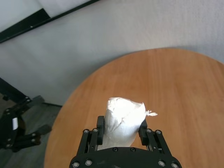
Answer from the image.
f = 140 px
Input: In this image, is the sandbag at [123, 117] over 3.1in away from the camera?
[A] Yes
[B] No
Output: A
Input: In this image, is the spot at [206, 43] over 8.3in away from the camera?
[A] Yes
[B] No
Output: A
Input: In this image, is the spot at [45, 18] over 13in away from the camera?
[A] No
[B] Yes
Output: B
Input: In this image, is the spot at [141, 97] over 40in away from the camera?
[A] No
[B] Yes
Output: A
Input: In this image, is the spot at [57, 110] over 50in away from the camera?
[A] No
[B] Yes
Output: B
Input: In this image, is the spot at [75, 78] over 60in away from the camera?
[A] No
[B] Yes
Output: A
